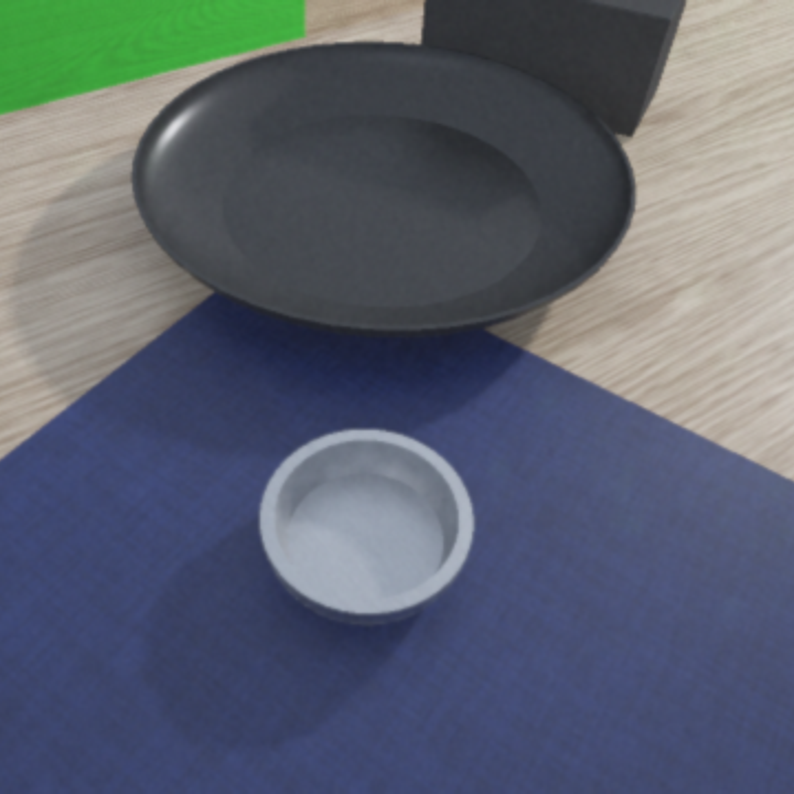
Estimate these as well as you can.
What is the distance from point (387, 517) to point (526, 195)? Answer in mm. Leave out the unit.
172
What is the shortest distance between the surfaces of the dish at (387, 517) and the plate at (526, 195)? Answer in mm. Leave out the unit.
36
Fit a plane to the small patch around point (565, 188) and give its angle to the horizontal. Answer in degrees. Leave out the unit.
22
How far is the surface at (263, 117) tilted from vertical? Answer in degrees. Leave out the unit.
68
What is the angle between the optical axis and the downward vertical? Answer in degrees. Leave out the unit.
41
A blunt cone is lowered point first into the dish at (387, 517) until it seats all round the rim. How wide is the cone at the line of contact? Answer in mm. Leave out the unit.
49
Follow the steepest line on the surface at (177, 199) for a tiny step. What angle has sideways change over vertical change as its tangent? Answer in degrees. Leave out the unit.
64
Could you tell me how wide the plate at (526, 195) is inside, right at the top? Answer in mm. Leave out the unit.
193
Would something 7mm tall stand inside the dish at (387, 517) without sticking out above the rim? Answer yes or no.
yes
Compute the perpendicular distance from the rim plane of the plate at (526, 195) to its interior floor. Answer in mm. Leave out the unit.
20
